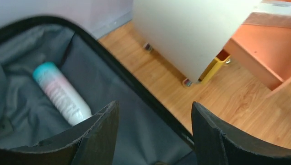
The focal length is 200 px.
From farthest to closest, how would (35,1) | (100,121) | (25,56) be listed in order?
(25,56)
(35,1)
(100,121)

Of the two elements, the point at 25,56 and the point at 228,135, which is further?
the point at 25,56

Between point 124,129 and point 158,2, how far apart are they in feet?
0.742

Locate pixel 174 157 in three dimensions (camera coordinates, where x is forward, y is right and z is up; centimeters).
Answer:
(33.5, 5.1, -12.8)

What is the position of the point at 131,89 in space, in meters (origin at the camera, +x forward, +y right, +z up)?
(0.325, -0.023, -0.012)

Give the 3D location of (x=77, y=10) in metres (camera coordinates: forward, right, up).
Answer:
(0.407, -0.137, 0.146)

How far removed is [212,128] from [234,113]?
38.8 cm

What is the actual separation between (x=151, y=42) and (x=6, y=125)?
294 mm

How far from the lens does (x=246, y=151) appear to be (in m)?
0.059

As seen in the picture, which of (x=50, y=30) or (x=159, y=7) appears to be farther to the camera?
(x=50, y=30)

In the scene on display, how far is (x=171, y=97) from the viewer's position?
1.430 ft

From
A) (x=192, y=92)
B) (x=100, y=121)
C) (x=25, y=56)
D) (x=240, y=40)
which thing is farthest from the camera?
(x=192, y=92)

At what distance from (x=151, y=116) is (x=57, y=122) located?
0.558 ft

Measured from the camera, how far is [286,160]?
4.1 cm

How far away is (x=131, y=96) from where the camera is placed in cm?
33.1

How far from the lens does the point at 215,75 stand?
0.472m

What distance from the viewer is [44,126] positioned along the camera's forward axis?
1.170ft

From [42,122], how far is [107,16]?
10.96 inches

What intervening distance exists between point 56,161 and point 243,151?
5.5 centimetres

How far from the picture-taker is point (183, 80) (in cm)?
45.4

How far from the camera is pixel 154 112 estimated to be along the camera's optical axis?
31.4 cm

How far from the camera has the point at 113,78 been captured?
13.17 inches

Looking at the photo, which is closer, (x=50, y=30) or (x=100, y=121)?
(x=100, y=121)
